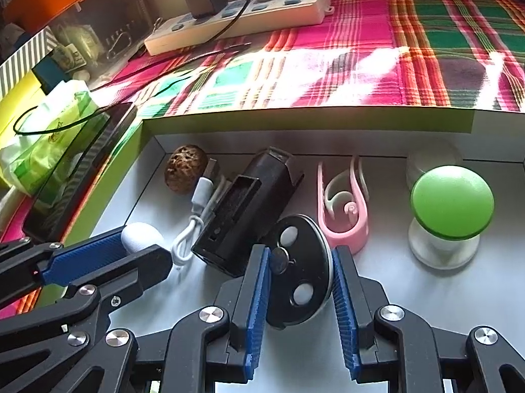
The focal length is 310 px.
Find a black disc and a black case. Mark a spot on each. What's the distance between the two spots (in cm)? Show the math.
Black disc: at (300, 271), depth ≈ 11.5 cm
Black case: at (243, 210), depth ≈ 14.1 cm
Offset in the image plane ≈ 3.3 cm
Depth offset = 14.1 - 11.5 = 2.6 cm
Total distance = √(offset in the image plane² + depth offset²) = √(3.3² + 2.6²) = 4.2 cm
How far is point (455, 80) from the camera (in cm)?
19.8
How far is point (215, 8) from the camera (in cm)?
34.6
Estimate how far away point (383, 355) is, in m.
0.067
